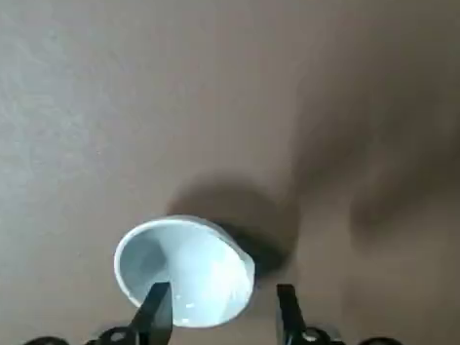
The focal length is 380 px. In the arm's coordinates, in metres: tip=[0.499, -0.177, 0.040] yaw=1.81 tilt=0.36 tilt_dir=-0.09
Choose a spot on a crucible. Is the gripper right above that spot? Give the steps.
Crucible: pixel (210, 274)
Spot straight below the gripper: (232, 270)
Error right in the picture ≈ -0.013 m
Error up in the picture ≈ -0.009 m
Picture right, in the arm's axes = (cos(yaw), sin(yaw)) = (cos(1.81), sin(1.81)) = (-0.237, 0.972)
Picture up, in the arm's axes = (-sin(yaw), cos(yaw)) = (-0.972, -0.237)
Move = error right × picture right + error up × picture up = -0.013 × (-0.237, 0.972) + (-0.009) × (-0.972, -0.237) = (0.012, -0.011) m
Goal = tip + move = (0.499, -0.177) + (0.012, -0.011) = (0.511, -0.188) m
Distance to move = √(0.012² + (-0.011)²) = 0.016 m
Lined up (within 0.02 m)? 0.016 < 0.02, so yes
